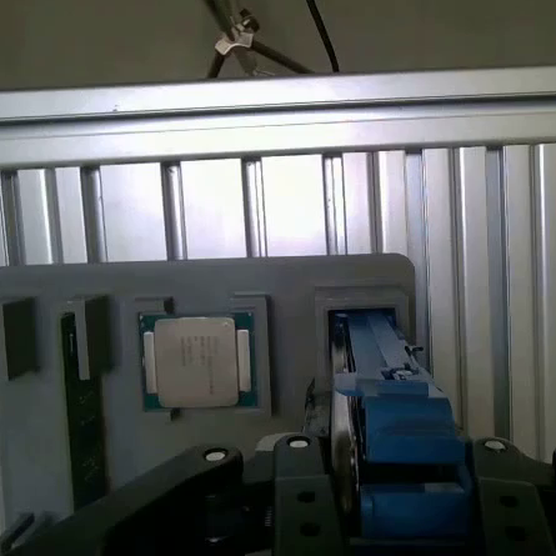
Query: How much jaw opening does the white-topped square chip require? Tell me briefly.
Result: Around 36 millimetres across.
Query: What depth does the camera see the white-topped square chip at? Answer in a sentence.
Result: It's roughly 222 millimetres from the lens.
